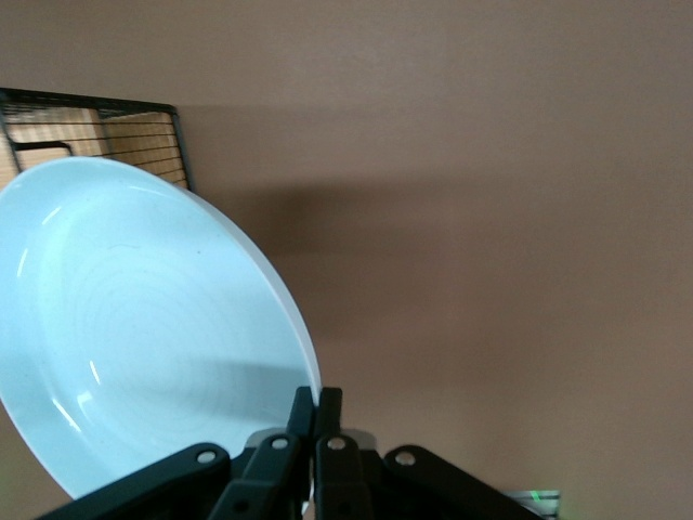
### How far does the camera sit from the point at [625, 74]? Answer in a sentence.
From where the picture was taken, the point at [625, 74] is about 0.450 m away.

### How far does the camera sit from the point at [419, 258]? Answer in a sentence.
From where the picture was taken, the point at [419, 258] is about 0.530 m away.

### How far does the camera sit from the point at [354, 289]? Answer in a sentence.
From where the picture was taken, the point at [354, 289] is about 0.549 m away.

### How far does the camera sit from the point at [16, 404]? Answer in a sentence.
From where the picture was taken, the point at [16, 404] is about 0.186 m away.

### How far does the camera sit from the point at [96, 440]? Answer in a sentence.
From where the picture was taken, the point at [96, 440] is about 0.199 m away.

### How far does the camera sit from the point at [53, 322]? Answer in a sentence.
From where the picture was taken, the point at [53, 322] is about 0.189 m away.

